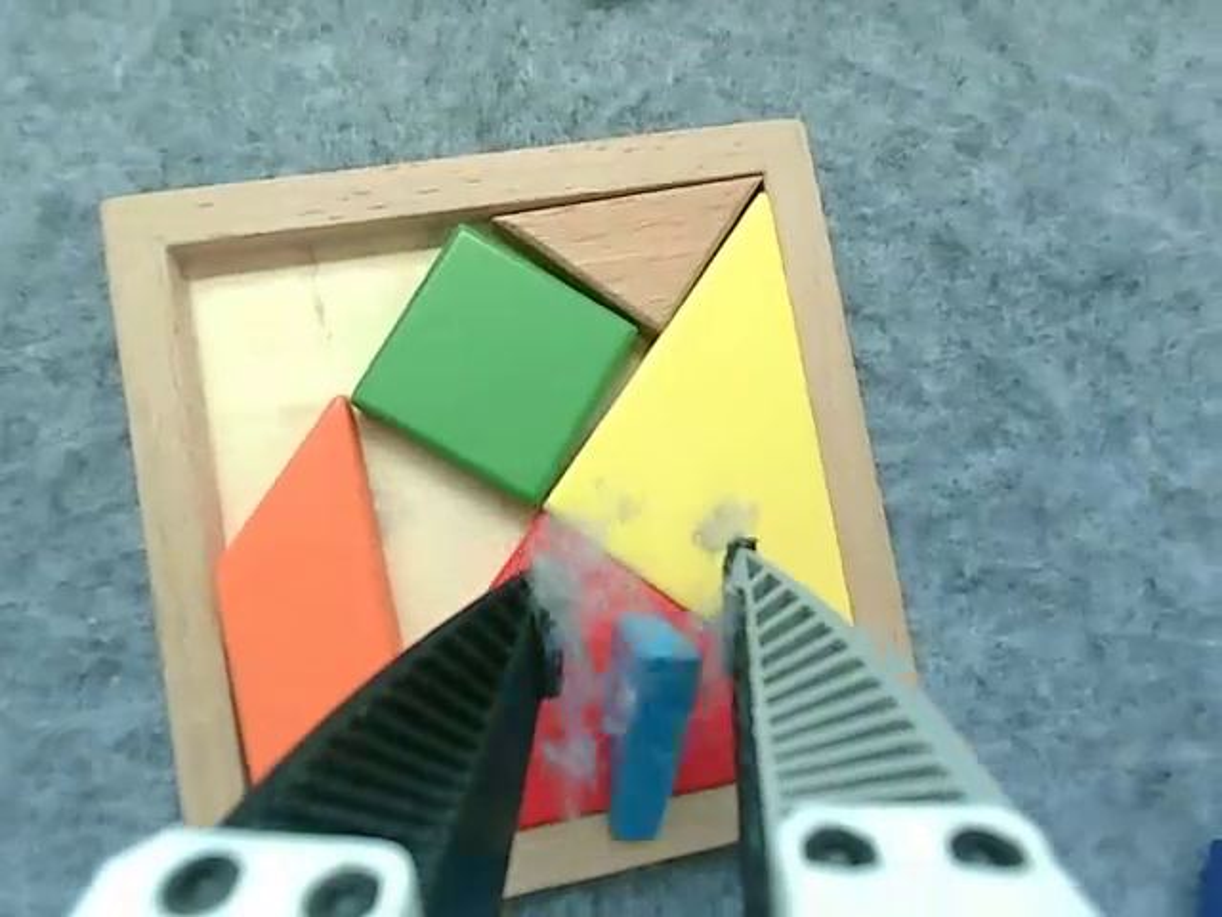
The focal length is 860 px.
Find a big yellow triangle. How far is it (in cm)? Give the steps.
Pixel: (716, 438)
Opposite edges: (582, 449), (811, 404)
Size in the image = √((811 - 582)² + (449 - 404)²) = 233 px
Real size ≈ 4.1 cm
Distance = focal length · real size / size in the image = 860 · 4.1 / 233 = 15.1 cm
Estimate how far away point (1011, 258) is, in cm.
16.7
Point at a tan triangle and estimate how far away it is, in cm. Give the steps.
Pixel: (640, 237)
Opposite edges: (626, 196), (646, 326)
Size in the image = √((646 - 626)² + (326 - 196)²) = 132 px
Real size ≈ 2.3 cm
Distance = focal length · real size / size in the image = 860 · 2.3 / 132 = 15.0 cm
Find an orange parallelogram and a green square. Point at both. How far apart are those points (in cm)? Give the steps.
Orange parallelogram: pixel (308, 574), depth ≈ 13.6 cm
Green square: pixel (497, 354), depth ≈ 14.3 cm
Offset across the image ≈ 4.6 cm
Depth offset = 14.3 - 13.6 = 0.7 cm
Straight-line distance = √(offset across the image² + depth offset²) = √(4.6² + 0.7²) = 4.7 cm
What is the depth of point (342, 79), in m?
0.157
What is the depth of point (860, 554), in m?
0.148
